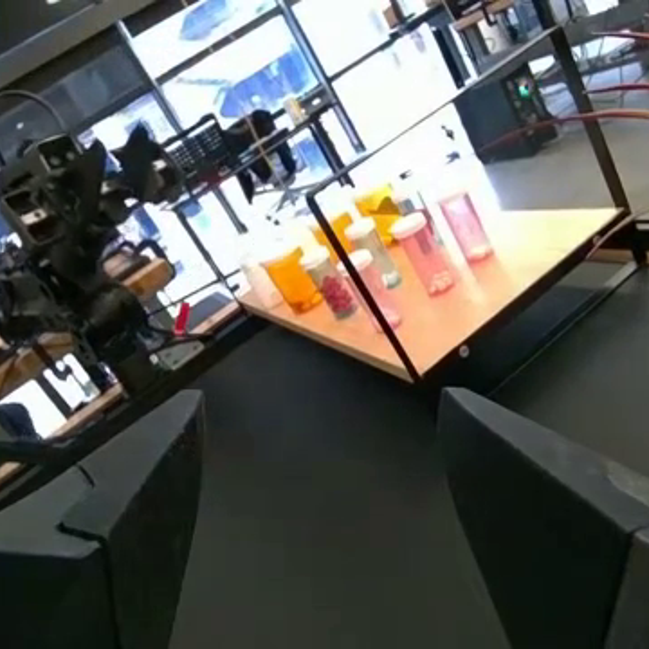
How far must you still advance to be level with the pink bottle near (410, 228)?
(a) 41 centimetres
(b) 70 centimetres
(a) 41 centimetres
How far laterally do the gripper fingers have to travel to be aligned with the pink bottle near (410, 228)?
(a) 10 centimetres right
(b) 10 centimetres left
(a) 10 centimetres right
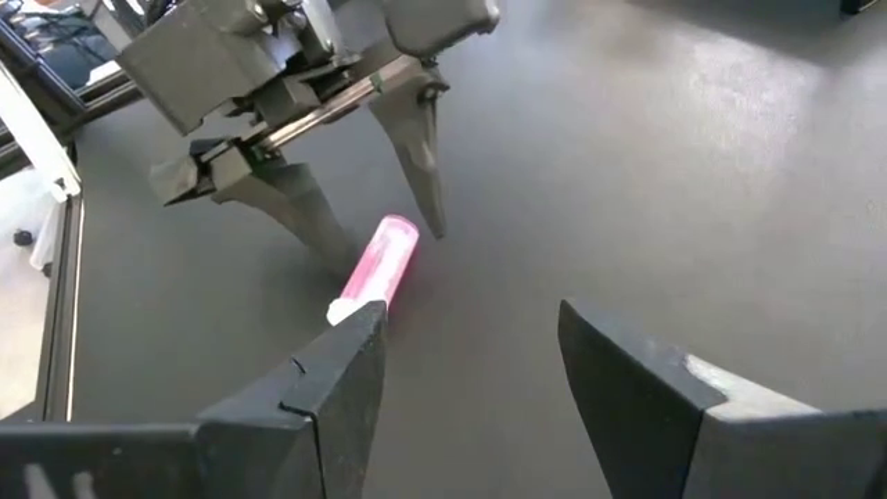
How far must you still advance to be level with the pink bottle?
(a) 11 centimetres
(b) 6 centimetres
(a) 11 centimetres
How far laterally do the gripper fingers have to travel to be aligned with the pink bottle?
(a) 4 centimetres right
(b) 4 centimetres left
(b) 4 centimetres left
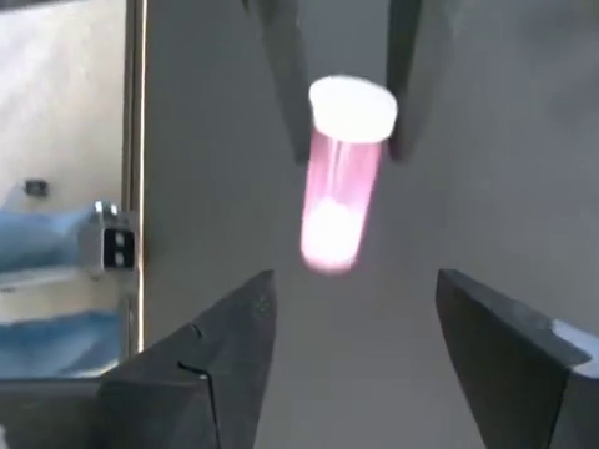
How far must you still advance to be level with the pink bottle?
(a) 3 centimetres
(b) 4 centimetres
(a) 3 centimetres
